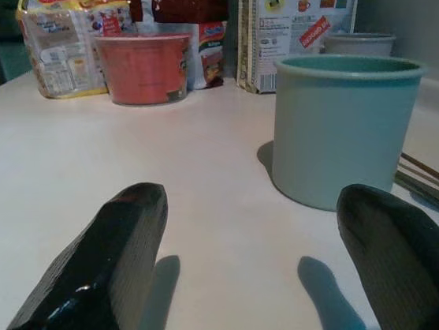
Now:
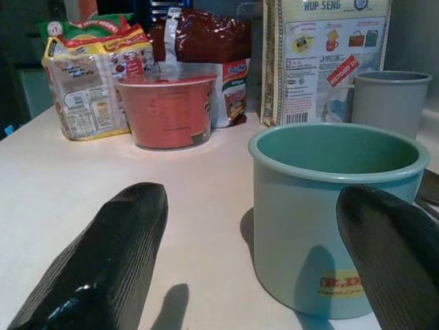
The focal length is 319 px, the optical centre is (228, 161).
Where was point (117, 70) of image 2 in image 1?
[94, 28]
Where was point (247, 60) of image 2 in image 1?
[224, 23]
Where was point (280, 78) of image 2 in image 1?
[254, 38]
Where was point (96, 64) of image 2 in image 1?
[72, 20]
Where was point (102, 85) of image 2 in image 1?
[78, 42]
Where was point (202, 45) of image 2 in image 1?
[179, 5]
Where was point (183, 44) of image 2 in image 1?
[160, 4]
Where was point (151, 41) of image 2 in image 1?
[129, 1]
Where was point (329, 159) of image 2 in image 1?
hidden
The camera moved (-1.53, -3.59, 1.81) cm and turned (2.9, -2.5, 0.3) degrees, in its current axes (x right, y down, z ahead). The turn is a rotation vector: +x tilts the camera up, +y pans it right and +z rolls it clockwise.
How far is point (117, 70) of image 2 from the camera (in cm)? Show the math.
Match in image 1: (94, 28)
Lens distortion: small
With the camera's turn undone = (94, 28) rotated by (-2.9, 2.5, -0.3) degrees = (112, 49)
Parallax in y = 49 - 70 = -21 px
Pixels from centre = 49 - 161 = -112 px
Depth = (focal length * move down - pixels from centre * move ahead) / parallax = (319 * (-3.59) - (-112) * 1.81) / (-21) = (-1145.21 - (-202.72)) / (-21) = -942.49 / (-21) = 44.9 cm
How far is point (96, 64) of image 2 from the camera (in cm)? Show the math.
Match in image 1: (72, 20)
Lens distortion: small
With the camera's turn undone = (72, 20) rotated by (-2.9, 2.5, -0.3) degrees = (91, 42)
Parallax in y = 42 - 64 = -22 px
Pixels from centre = 42 - 161 = -119 px
Depth = (focal length * move down - pixels from centre * move ahead) / parallax = (319 * (-3.59) - (-119) * 1.81) / (-22) = (-1145.21 - (-215.39)) / (-22) = -929.82 / (-22) = 42.3 cm
